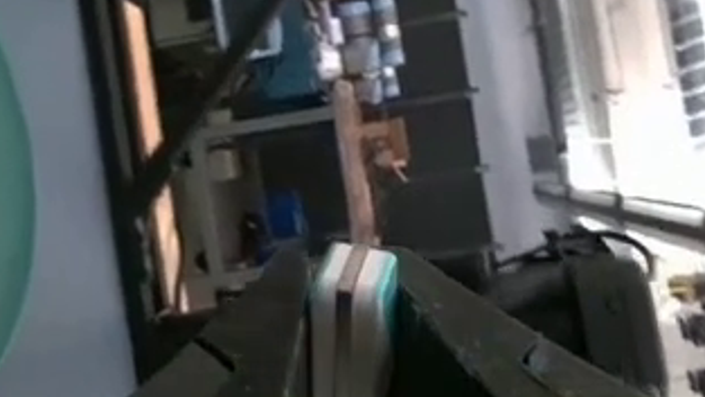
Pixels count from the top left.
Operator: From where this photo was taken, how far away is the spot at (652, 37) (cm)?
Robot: 407.7cm.
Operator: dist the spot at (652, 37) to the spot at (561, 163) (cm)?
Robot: 85.0cm.
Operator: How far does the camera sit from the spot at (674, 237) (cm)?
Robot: 348.8cm.
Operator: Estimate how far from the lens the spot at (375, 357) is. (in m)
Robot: 0.096m.
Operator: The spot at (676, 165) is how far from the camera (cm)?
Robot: 407.6cm.
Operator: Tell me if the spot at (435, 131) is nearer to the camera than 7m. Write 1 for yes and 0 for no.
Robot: 1
